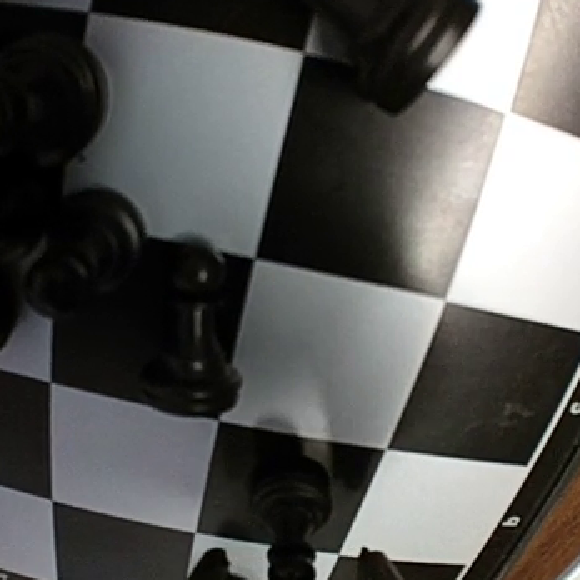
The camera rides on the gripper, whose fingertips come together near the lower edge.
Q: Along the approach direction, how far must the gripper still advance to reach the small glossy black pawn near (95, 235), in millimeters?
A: 8 millimeters
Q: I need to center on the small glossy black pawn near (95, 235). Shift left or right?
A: left
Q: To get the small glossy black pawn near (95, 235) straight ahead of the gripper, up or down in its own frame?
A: up
